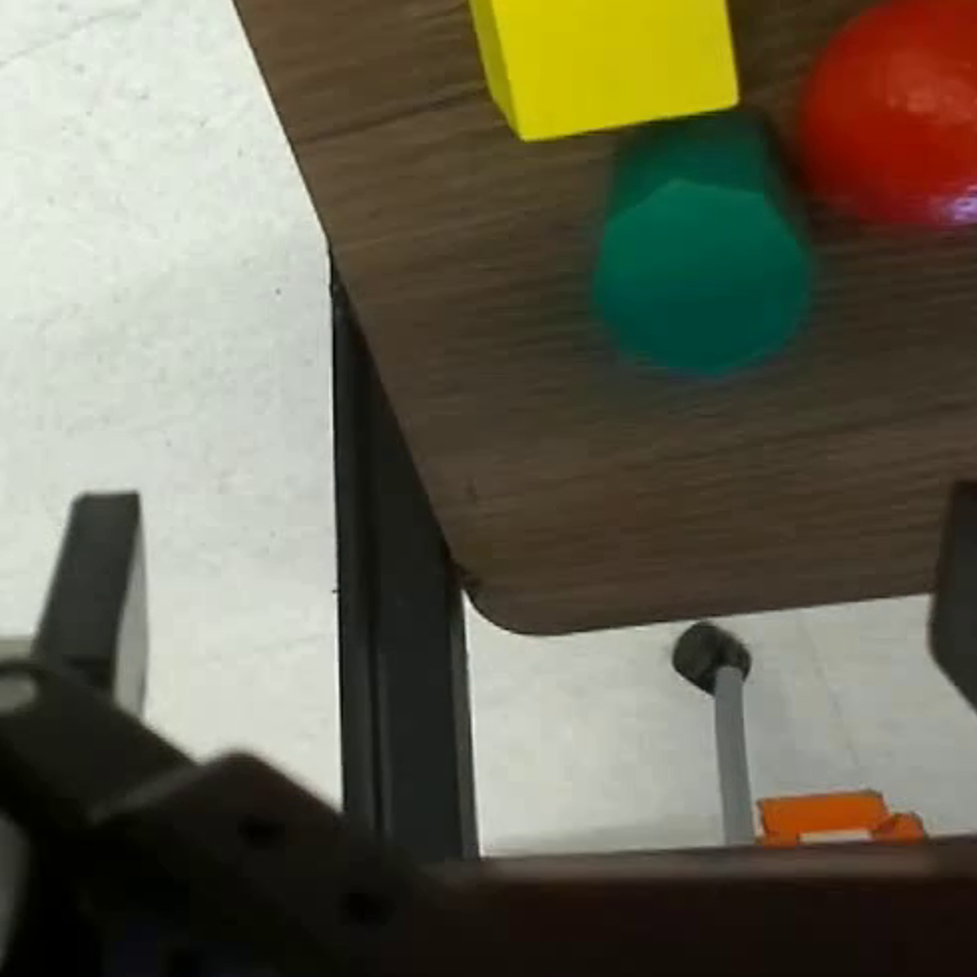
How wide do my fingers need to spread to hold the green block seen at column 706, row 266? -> 3.6 cm.
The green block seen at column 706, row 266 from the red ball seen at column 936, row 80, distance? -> 4.8 cm.
